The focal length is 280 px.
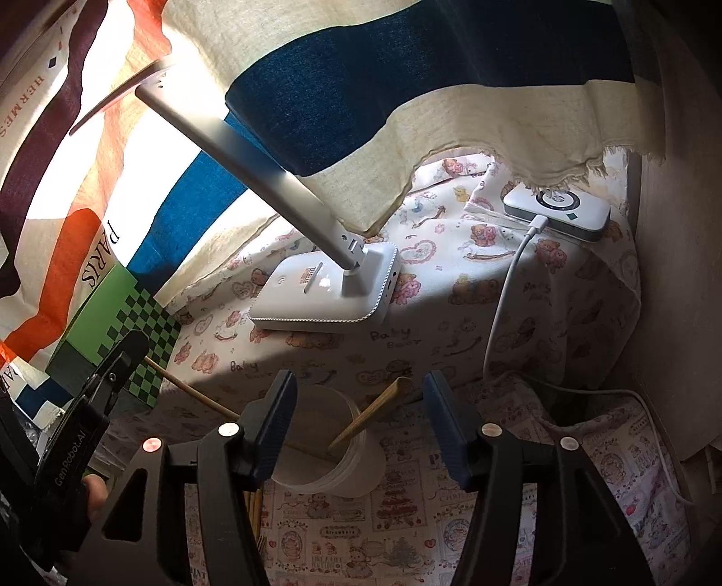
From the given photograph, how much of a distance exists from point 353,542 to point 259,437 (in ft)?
0.766

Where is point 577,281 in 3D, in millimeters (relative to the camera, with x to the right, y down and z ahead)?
(189, -19, 188)

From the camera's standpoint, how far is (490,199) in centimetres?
22.8

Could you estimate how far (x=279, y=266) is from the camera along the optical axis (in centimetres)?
27.7

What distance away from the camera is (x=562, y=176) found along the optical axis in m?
0.097

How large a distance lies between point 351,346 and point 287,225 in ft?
0.480

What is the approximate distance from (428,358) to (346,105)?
8.14 inches

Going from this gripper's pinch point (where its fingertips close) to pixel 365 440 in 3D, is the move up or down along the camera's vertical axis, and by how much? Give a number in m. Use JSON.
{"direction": "down", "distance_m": 0.067}

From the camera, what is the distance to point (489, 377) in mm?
269

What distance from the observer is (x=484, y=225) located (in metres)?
0.212

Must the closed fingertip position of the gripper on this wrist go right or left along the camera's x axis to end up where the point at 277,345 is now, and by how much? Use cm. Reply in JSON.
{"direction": "left", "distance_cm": 7.1}

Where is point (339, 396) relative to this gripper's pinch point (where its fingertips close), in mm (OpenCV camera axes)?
(-19, 41, 93)

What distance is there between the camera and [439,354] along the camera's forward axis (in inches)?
9.27

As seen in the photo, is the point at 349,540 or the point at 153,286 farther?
the point at 153,286

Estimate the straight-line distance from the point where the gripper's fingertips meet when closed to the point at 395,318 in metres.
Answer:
0.082

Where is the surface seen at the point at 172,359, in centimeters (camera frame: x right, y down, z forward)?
(-23.7, 7.0, 28.4)

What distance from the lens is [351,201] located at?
0.447 feet

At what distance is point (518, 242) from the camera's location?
189 mm

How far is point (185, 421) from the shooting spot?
0.294 metres

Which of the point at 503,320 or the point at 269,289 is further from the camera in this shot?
the point at 269,289

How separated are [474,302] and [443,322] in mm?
29

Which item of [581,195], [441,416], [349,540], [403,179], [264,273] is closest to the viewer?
[441,416]

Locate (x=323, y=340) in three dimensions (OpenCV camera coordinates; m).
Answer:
(-0.029, 0.028, 0.214)

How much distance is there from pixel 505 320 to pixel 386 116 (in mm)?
188

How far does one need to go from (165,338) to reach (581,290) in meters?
0.474

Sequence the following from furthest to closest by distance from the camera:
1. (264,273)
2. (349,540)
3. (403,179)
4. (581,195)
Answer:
(264,273)
(349,540)
(581,195)
(403,179)

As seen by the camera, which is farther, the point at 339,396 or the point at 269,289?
the point at 269,289
